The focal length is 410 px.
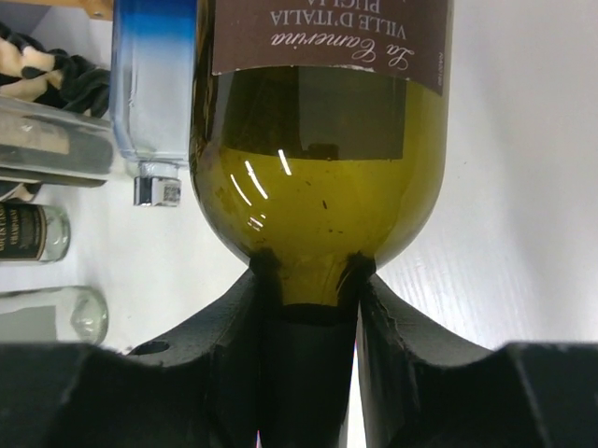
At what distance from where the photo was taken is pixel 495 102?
23.1 cm

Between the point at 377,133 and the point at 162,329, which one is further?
the point at 162,329

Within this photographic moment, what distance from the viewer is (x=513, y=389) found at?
0.036 m

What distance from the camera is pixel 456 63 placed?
9.69 inches

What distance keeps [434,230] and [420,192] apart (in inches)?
6.06

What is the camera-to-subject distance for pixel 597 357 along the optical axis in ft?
0.106

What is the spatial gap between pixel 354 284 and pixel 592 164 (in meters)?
0.170

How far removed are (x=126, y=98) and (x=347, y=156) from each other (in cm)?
26.6

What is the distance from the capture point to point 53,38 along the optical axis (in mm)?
613

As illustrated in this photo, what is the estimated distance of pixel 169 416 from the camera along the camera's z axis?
0.056 m

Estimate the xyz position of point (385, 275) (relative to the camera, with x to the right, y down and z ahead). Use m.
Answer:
(0.059, 0.035, 0.271)

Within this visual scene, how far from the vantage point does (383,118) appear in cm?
9.8

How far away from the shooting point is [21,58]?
48.8cm

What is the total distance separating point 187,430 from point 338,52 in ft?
0.274

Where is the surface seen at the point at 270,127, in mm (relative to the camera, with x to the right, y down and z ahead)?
(-7, -24, 99)

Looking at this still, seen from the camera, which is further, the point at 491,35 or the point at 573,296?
the point at 491,35

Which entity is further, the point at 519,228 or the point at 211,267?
the point at 211,267

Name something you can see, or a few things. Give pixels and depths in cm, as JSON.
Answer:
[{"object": "olive-green wine bottle", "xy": [323, 168], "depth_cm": 9.8}]
